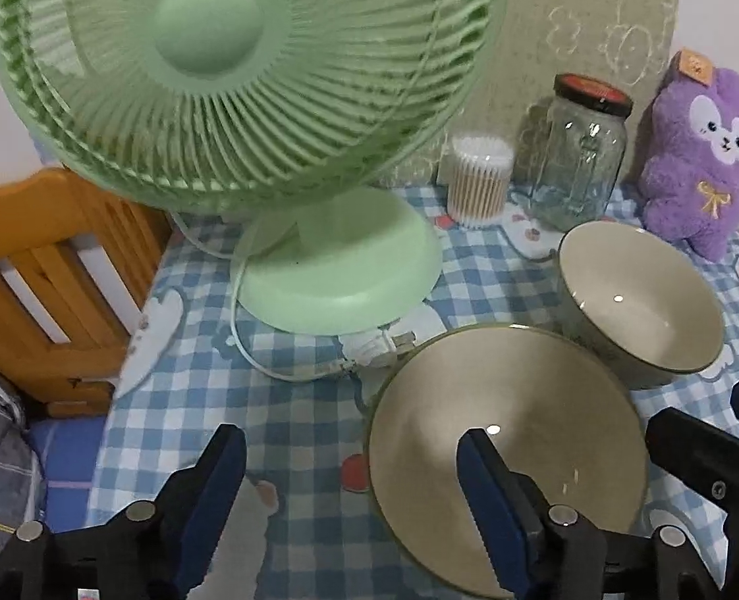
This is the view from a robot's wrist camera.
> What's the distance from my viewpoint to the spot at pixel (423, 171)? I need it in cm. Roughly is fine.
40 cm
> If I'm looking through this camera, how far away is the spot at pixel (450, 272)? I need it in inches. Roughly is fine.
12 in
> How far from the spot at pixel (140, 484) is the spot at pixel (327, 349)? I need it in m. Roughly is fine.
0.15 m
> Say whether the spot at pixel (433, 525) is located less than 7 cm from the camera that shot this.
no
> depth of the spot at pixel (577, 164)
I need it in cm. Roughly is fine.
29 cm
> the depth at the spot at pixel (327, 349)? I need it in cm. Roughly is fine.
27 cm
